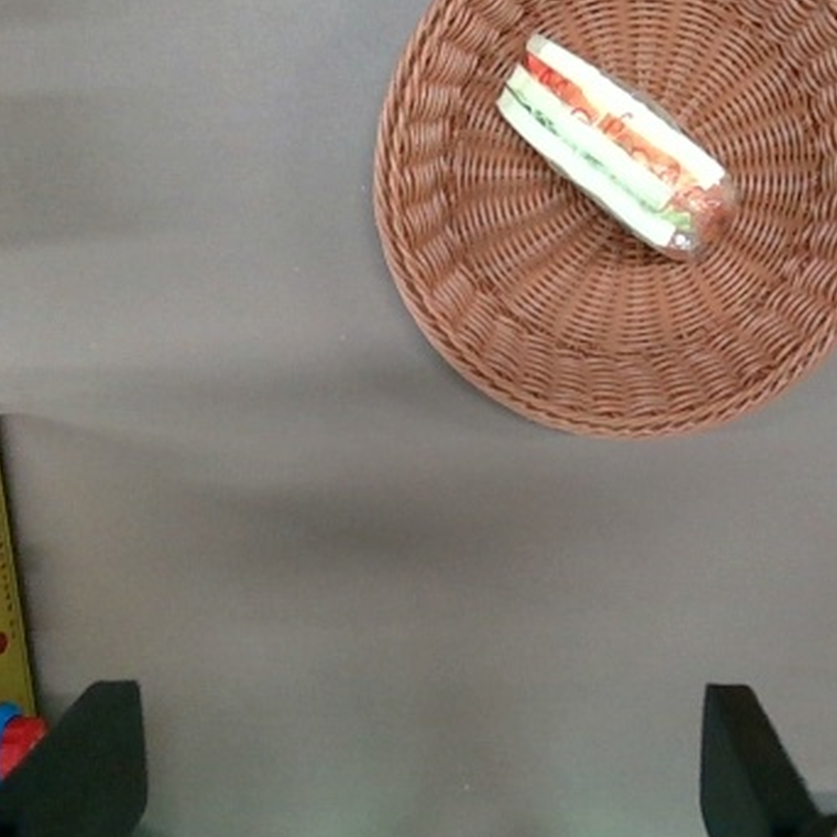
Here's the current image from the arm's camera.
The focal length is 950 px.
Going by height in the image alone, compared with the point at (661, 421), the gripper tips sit lower.
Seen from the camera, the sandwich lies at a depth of 18.7in.
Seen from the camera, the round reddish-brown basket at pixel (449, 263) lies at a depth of 22.1in.
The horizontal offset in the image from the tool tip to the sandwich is 2.8in to the right.
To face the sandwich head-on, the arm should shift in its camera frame up.
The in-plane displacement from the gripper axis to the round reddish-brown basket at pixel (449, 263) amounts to 0.6in to the left and 2.5in up.
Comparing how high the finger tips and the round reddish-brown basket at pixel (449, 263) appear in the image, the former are lower.
